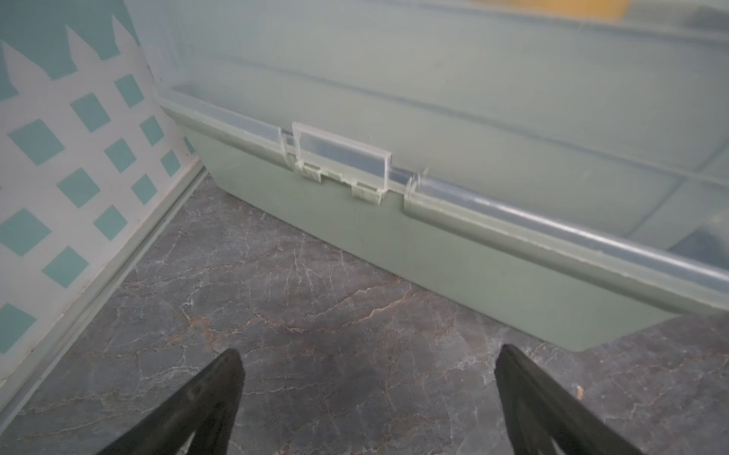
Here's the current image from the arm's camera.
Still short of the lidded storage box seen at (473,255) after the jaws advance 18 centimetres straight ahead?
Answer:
No.
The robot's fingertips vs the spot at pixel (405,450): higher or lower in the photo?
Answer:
Higher.
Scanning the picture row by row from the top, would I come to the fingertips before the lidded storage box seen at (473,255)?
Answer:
No.
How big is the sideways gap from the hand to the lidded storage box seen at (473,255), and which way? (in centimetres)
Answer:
Right 7.1 centimetres.
